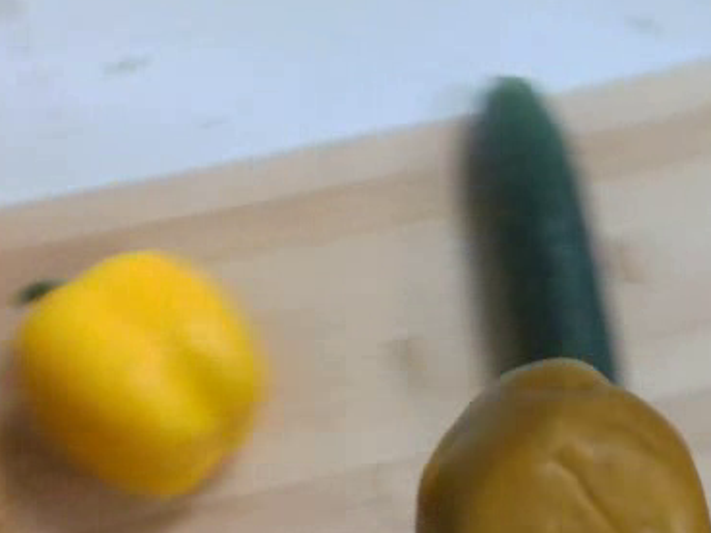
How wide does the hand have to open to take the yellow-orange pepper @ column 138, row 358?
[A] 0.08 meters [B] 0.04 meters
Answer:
A
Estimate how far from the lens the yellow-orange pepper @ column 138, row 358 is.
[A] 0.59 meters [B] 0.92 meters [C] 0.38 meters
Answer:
C
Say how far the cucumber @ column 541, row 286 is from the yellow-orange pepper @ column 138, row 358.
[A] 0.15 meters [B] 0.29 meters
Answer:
A
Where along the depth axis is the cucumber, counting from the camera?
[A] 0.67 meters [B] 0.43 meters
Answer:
B
